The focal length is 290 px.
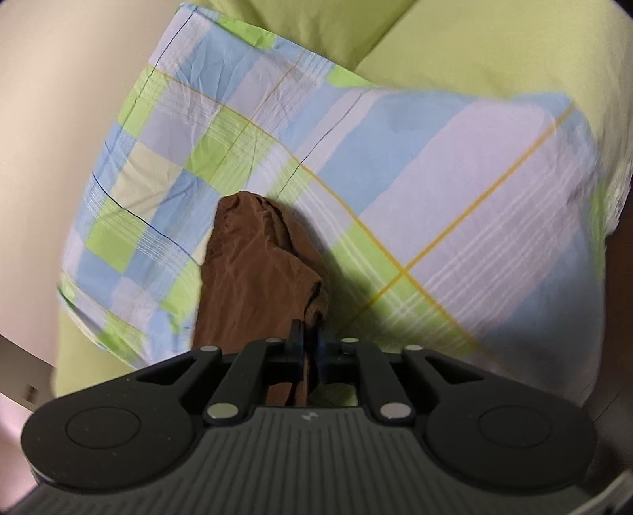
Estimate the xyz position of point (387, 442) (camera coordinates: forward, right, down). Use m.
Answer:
(0.046, 0.015, 0.036)

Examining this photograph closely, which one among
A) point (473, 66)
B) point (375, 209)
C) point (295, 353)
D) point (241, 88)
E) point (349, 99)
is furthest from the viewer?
point (241, 88)

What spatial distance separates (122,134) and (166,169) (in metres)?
0.16

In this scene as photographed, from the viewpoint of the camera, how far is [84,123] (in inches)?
28.62

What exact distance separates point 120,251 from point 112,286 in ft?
0.39

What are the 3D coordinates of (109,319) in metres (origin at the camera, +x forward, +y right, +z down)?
(0.734, -0.606, 0.202)

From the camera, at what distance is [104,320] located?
2.411 ft

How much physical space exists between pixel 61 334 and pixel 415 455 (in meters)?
1.24

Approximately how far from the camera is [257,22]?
478 millimetres

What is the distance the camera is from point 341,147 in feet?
1.01

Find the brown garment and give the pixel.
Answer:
(253, 277)

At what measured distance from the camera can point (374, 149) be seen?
0.24m

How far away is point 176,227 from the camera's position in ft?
2.15

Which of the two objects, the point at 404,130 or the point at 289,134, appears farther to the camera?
the point at 289,134

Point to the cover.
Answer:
[455, 190]

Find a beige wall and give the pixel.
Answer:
(52,98)

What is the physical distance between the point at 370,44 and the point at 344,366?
704 mm

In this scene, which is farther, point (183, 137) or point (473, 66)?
point (183, 137)

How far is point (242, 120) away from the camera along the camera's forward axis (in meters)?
0.56

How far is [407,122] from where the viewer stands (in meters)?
0.22
